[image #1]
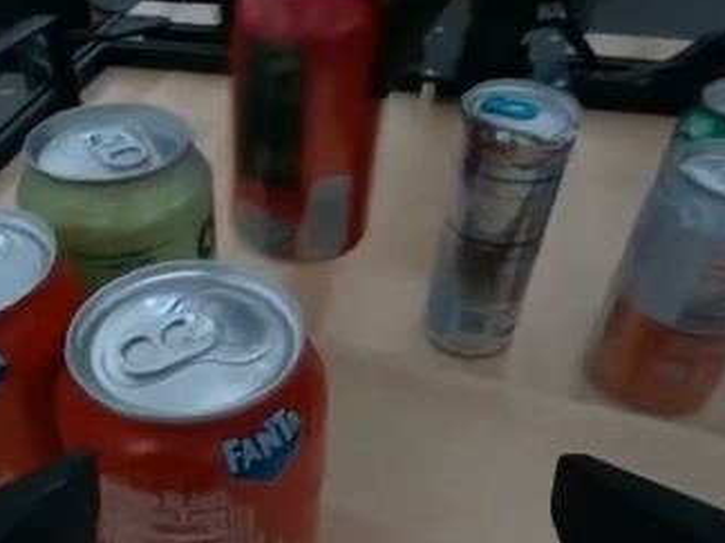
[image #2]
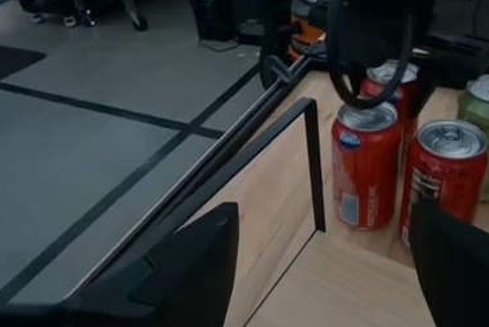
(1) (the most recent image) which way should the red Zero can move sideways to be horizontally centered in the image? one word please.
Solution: left
